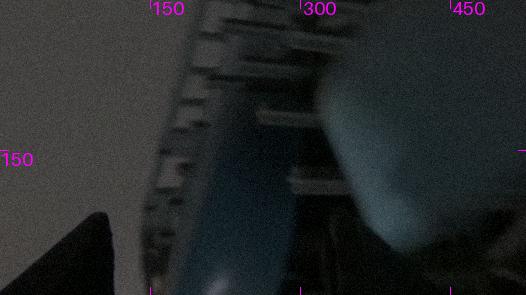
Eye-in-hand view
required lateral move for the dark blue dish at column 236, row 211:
Right.
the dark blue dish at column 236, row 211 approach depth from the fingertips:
0.134m.
